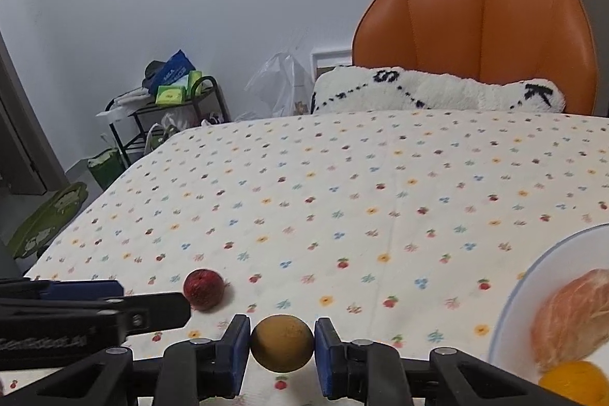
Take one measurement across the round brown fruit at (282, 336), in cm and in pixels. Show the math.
Real size ≈ 2.1 cm
Edges: (282, 314), (282, 373)
Size in the image = 373 - 314 = 59 px
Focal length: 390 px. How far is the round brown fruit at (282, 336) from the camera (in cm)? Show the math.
Depth = focal length · real size / size in the image = 390 · 2.1 / 59 = 13.9 cm
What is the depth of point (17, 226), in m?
2.251
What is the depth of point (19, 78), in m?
2.010
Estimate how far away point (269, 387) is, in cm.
18.3
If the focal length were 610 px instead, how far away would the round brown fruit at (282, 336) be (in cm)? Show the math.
Depth = focal length · real size / size in the image = 610 · 2.1 / 59 = 21.7 cm
